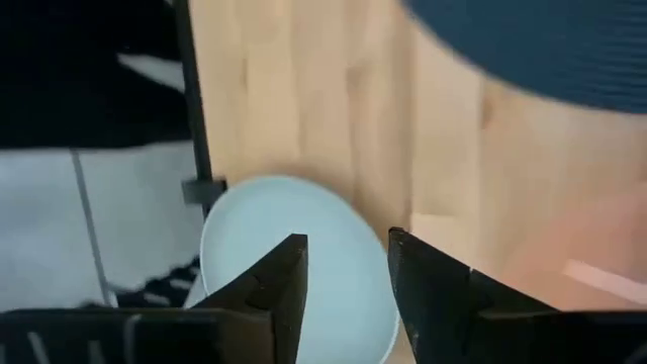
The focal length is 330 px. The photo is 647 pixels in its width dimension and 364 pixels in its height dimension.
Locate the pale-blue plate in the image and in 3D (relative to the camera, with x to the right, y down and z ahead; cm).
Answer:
[342, 269], at (1.9, 7.4, 28.4)

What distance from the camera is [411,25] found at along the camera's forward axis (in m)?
0.219

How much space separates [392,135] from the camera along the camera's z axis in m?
0.241

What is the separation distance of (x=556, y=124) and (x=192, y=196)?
310 millimetres

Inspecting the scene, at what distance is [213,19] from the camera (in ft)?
0.930

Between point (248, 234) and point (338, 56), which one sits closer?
point (338, 56)

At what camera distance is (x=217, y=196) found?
1.061 ft

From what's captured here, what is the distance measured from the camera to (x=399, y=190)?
248 millimetres

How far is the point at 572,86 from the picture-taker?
0.618 feet

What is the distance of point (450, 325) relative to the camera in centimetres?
6.5

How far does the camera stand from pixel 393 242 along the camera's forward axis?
3.84 inches

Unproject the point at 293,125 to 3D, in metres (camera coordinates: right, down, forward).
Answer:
(-0.022, -0.048, 0.273)

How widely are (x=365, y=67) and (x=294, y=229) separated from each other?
5.84 inches

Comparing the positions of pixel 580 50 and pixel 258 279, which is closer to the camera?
pixel 258 279

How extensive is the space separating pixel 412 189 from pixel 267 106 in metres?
0.138

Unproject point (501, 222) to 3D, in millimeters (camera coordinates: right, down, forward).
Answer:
(125, 27, 223)

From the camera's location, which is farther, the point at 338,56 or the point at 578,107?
the point at 338,56

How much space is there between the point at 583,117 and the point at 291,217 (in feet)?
0.719
